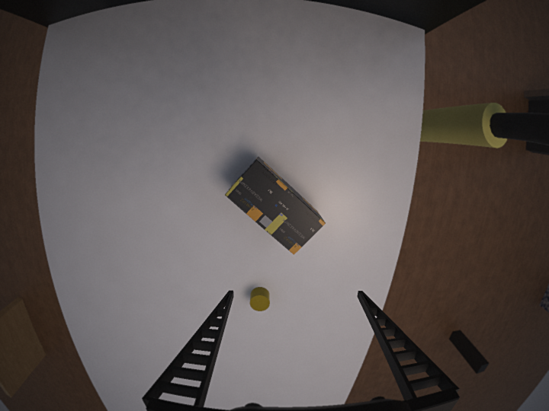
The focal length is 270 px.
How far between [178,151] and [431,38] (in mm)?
1289

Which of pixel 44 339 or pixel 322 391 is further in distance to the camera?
pixel 44 339

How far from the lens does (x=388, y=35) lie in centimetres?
35.2

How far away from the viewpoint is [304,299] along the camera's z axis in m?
0.46

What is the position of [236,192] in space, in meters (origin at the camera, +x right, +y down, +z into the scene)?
(-0.049, -0.016, 0.345)

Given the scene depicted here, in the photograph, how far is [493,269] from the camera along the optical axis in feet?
4.18

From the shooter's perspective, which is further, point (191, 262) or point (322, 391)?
point (322, 391)

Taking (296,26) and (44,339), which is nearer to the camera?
(296,26)

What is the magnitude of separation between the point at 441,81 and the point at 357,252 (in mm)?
1100

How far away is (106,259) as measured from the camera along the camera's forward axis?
43.7 centimetres

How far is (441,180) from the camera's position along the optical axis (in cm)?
112.4

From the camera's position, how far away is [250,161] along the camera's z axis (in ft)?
1.32

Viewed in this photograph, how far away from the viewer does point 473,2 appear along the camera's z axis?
8.38 inches

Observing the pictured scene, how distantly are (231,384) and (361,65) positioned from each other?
710 mm

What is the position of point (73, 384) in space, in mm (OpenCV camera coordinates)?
(-1791, 1600, 1490)

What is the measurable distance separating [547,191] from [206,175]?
217.7cm

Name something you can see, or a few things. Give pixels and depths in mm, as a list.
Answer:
- box (275, 205): 351 mm
- cap (259, 299): 430 mm

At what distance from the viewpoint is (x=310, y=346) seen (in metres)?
0.49
